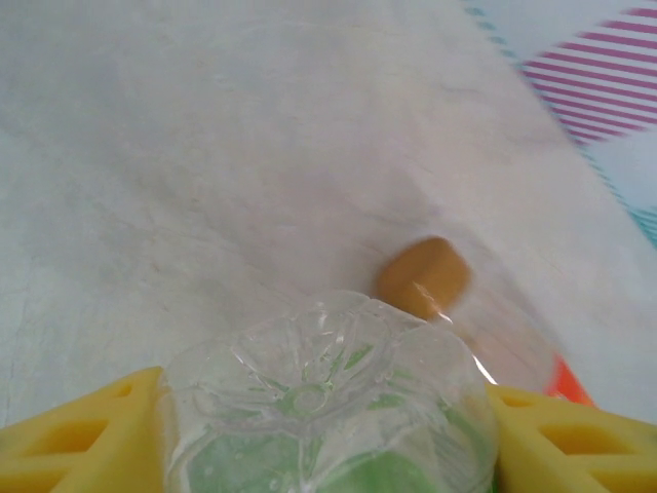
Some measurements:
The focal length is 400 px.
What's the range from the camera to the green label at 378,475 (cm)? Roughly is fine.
7 cm
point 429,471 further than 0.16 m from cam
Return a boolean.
false
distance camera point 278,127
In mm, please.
176 mm
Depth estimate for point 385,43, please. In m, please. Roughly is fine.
0.21 m
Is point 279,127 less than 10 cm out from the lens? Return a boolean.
false
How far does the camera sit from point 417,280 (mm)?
165 mm
